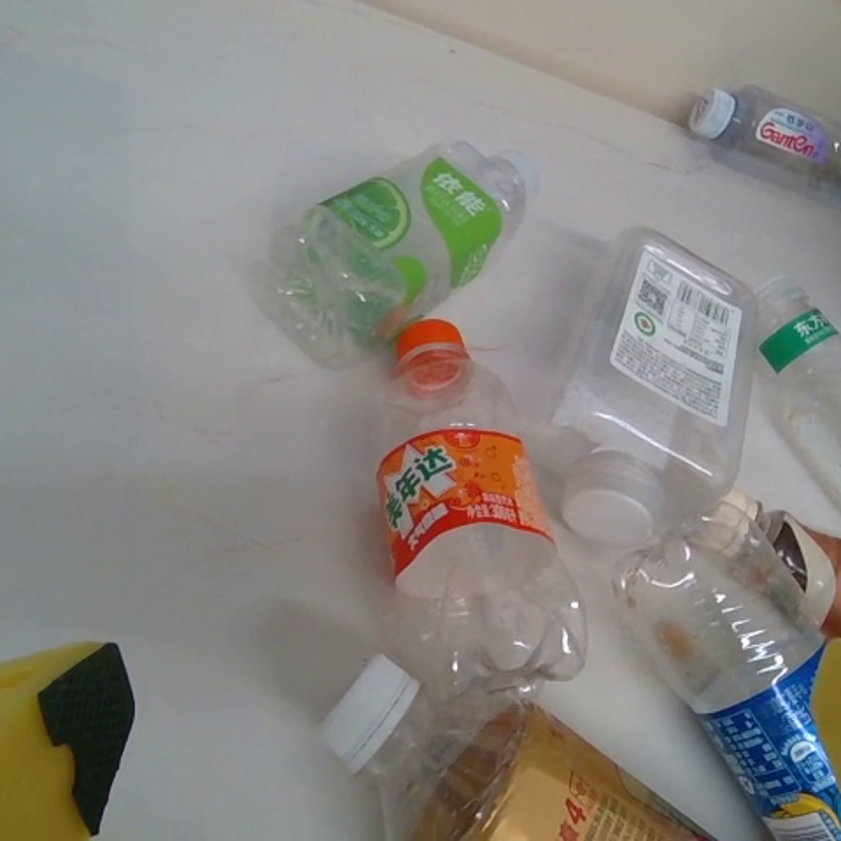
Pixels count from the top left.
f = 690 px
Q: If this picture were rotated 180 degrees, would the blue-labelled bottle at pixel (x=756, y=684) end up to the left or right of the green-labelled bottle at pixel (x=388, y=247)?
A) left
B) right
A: A
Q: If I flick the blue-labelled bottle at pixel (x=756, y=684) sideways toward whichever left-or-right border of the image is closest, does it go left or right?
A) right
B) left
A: A
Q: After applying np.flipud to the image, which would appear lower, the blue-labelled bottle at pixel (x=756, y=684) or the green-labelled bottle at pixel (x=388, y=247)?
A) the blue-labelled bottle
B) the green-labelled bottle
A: B
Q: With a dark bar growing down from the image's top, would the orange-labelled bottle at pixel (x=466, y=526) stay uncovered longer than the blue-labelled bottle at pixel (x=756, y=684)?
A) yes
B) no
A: B
